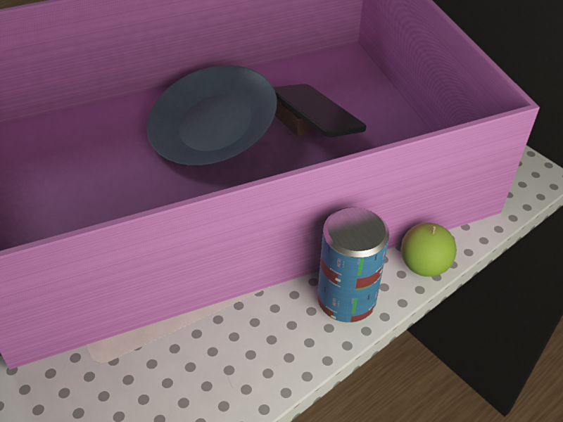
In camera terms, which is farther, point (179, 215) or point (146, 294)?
point (146, 294)

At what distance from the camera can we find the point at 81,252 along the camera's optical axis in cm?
65.1

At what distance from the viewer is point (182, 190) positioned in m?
0.904

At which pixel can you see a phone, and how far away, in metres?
[319,110], 0.942 metres

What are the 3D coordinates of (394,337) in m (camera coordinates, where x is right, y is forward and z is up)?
(0.126, 0.792, -0.141)

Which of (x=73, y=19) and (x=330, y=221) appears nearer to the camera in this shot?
(x=330, y=221)

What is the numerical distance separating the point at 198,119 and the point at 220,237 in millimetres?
312

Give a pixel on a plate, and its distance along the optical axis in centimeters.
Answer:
[211, 114], 97.7 centimeters

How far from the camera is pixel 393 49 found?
102.4 cm

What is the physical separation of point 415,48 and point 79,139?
0.474 meters

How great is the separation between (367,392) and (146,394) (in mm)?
1079

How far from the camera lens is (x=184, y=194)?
0.899 metres

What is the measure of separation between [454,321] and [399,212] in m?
0.915

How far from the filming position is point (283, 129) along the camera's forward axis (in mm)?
985

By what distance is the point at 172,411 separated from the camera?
27.67 inches

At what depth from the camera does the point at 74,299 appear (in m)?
0.694

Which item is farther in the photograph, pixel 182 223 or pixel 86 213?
pixel 86 213

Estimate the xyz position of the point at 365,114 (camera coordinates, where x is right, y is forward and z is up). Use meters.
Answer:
(0.120, 1.009, 0.137)

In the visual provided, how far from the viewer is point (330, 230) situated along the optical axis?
70.5 centimetres
